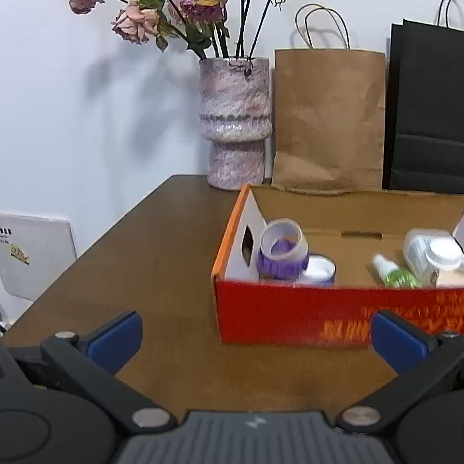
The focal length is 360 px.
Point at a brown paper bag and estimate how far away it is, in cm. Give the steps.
Position in the image: (328, 93)
Edges: (275, 118), (384, 120)
Apparent size = sqrt((384 - 275)^2 + (120 - 118)^2) = 109 px
True size ≈ 20.8 cm
Distance = focal length * true size / apparent size = 360 * 20.8 / 109 = 68.7 cm
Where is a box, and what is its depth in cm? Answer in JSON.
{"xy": [347, 228], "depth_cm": 50.8}
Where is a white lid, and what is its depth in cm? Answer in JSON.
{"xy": [444, 252], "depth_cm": 37.3}
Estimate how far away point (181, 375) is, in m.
0.279
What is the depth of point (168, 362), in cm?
29.2
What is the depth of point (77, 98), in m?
0.770
